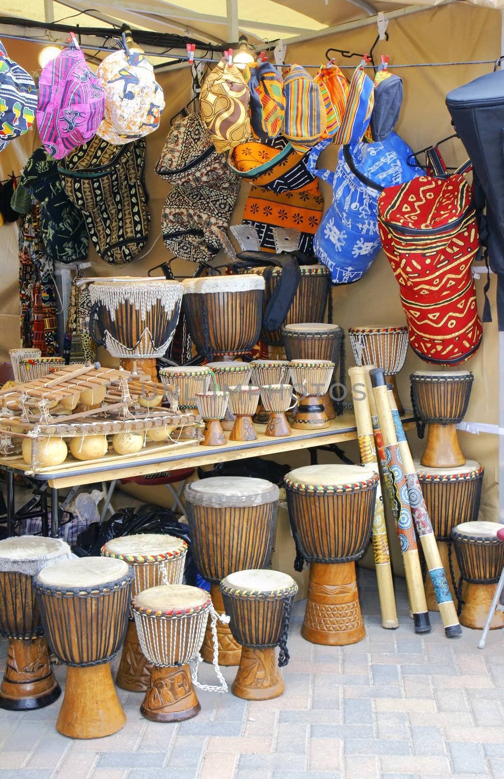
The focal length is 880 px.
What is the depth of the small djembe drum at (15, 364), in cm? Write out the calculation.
Endpoints: (20, 348), (20, 382)
Physical size ~ 21.4 cm
Size in pixels = 382 - 348 = 34 px
Distance from the camera = focal length * physical size / size in pixels = 880 * 21.4 / 34 = 553.9 cm
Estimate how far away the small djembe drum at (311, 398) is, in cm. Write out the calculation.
Endpoints: (311, 360), (311, 429)
Physical size ~ 33.9 cm
Size in pixels = 429 - 360 = 69 px
Distance from the camera = focal length * physical size / size in pixels = 880 * 33.9 / 69 = 432.3 cm
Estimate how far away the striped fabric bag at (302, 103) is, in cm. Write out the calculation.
Endpoints: (301, 66), (300, 152)
Physical size ~ 36.7 cm
Size in pixels = sqrt((301 - 300)**2 + (152 - 66)**2) = 86 px
Distance from the camera = focal length * physical size / size in pixels = 880 * 36.7 / 86 = 375.5 cm
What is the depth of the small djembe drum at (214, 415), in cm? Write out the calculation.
Endpoints: (212, 391), (212, 446)
Physical size ~ 24.6 cm
Size in pixels = 446 - 391 = 55 px
Distance from the camera = focal length * physical size / size in pixels = 880 * 24.6 / 55 = 393.6 cm
